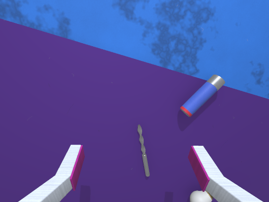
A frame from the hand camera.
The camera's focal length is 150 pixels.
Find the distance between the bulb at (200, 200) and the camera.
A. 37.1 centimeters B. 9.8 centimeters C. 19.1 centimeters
C
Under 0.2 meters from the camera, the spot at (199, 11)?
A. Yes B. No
A
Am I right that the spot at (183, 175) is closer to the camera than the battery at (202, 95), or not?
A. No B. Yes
A
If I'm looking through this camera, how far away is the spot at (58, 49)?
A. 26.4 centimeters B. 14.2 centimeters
B
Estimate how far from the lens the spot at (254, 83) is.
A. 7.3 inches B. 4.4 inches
A
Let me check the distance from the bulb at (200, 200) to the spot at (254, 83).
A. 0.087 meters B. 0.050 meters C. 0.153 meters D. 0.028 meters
C
